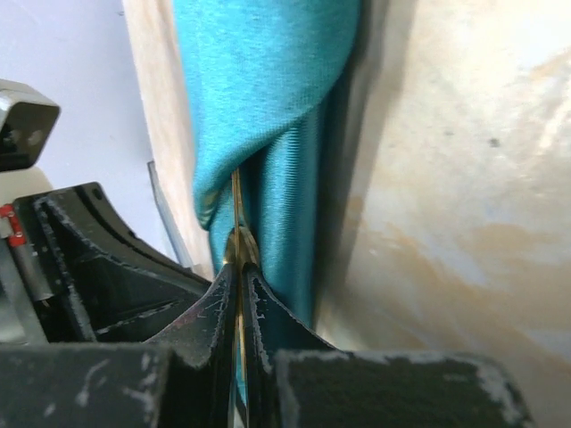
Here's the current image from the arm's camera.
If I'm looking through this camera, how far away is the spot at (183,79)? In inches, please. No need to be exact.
9in
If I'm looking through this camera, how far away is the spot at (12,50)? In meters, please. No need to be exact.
0.41m
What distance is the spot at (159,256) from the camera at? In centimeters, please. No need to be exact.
21cm
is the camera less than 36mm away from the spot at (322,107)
no
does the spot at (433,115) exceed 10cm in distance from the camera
no
